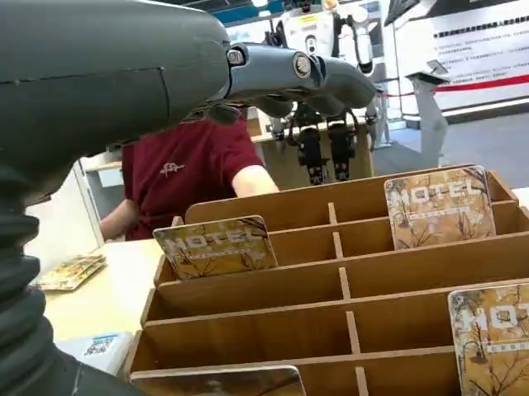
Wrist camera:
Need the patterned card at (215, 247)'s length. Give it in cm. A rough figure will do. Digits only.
5
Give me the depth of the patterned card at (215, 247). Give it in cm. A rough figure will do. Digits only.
16
